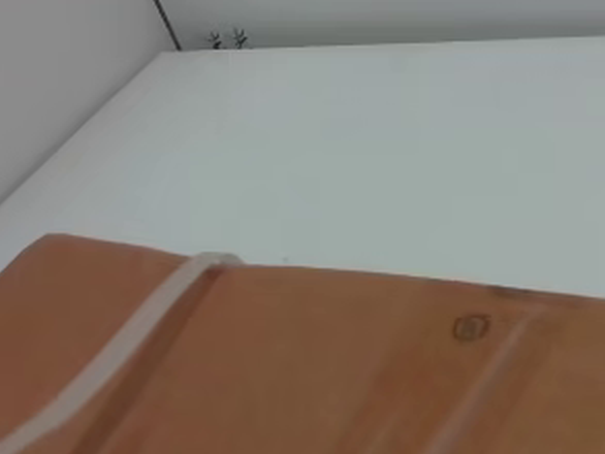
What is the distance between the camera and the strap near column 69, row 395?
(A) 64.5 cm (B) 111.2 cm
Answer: (A) 64.5 cm
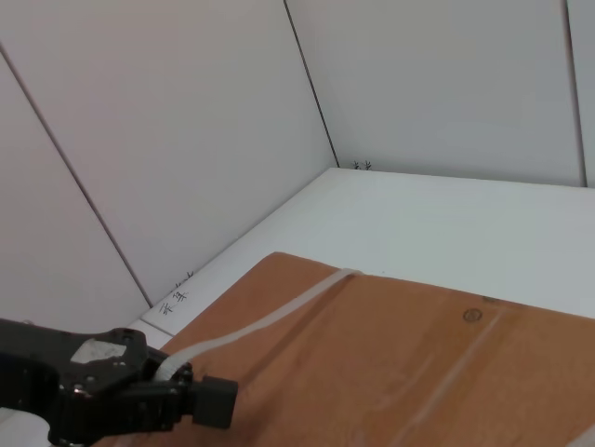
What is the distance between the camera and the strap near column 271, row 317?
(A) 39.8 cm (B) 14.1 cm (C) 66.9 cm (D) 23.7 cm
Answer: (C) 66.9 cm
